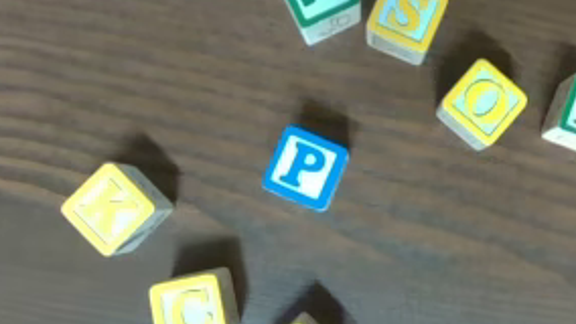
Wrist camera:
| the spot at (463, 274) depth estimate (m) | 0.313 |
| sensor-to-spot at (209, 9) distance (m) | 0.338 |
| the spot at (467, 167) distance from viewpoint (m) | 0.316 |
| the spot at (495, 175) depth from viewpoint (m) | 0.314 |
